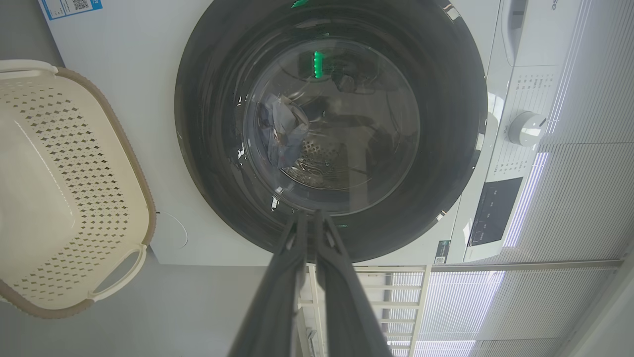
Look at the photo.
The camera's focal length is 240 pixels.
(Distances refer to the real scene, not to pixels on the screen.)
I want to know how far the spot at x=436, y=148 is from the spot at x=59, y=29.
~0.601 m
I want to know how far the spot at x=184, y=254 is from the spot at x=306, y=57.
~0.475 m
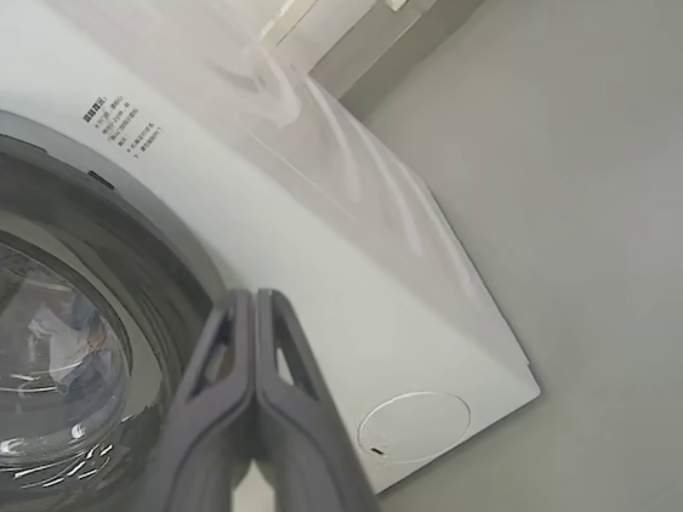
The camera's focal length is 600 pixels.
I want to know how far the spot at x=134, y=158 is from the spot at x=268, y=217.
~0.099 m
I want to know how far the spot at x=348, y=314 is from the spot at x=357, y=200.
~0.100 m
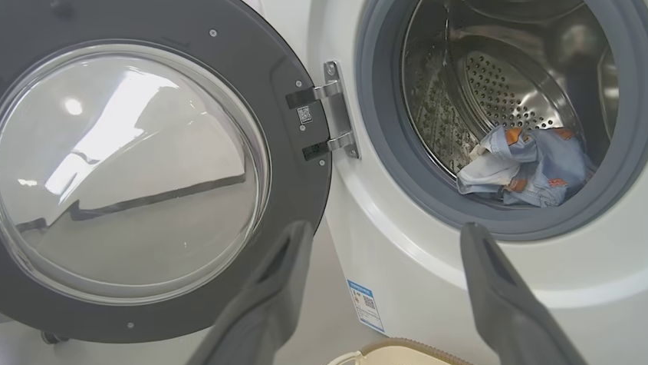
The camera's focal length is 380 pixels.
I want to know how far the spot at x=583, y=220 is from the spot at x=66, y=283.
~0.549 m
I want to know how far the spot at x=559, y=197 is from the spot at x=638, y=351.
~0.160 m
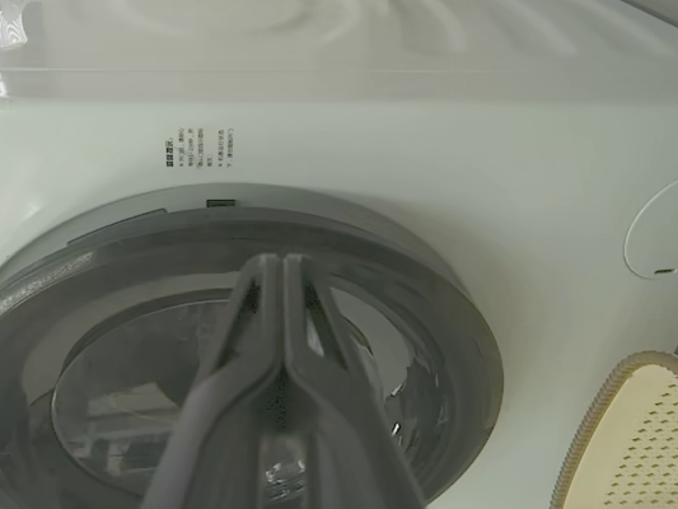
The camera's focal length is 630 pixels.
I want to know how far the spot at x=620, y=110 is from the spot at x=193, y=317.
~0.329 m
I want to know how far the spot at x=475, y=280 is from the spot at x=234, y=257.
~0.195 m
